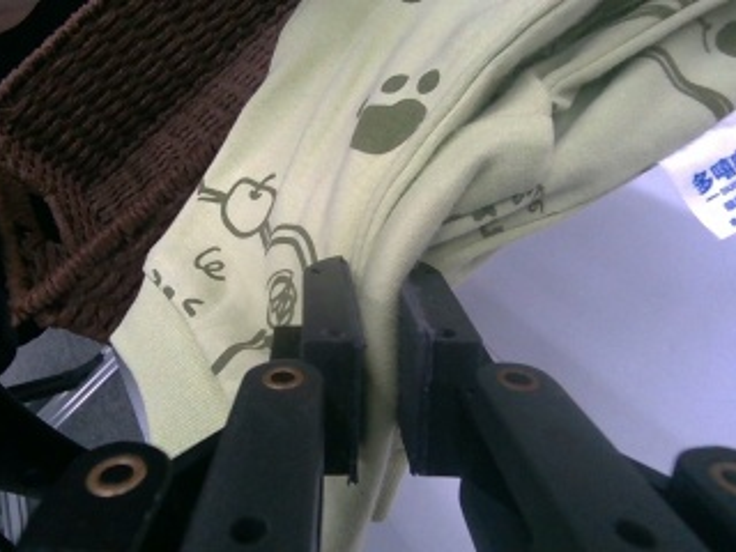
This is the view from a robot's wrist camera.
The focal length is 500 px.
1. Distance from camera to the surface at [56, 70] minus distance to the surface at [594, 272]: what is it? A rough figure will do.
Roughly 131 mm
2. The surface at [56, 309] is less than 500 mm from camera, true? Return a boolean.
True
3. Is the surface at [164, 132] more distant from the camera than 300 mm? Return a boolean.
True
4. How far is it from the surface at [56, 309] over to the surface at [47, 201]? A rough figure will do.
Roughly 172 mm
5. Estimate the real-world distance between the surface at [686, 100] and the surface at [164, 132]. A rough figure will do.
Roughly 454 mm
